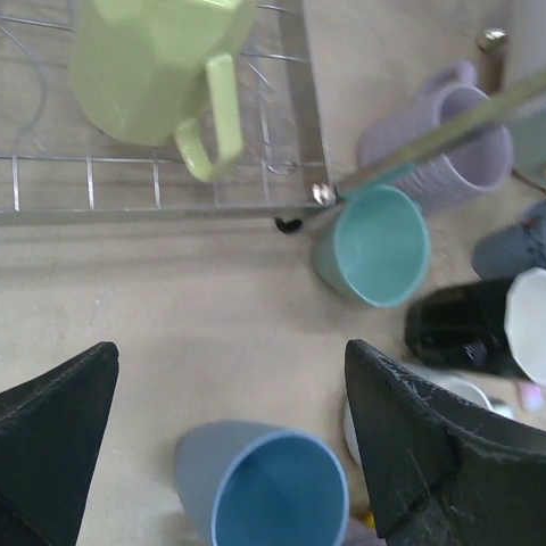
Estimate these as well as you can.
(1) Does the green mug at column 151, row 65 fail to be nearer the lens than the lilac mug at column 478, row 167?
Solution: no
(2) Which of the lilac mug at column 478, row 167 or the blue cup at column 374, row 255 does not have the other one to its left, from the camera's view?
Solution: the blue cup
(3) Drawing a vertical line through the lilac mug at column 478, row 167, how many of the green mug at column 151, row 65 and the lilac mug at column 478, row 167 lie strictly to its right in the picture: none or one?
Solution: none
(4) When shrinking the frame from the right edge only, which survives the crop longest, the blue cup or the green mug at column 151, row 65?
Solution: the green mug
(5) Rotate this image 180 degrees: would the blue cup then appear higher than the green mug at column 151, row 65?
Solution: yes
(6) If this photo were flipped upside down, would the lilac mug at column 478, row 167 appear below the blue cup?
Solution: yes
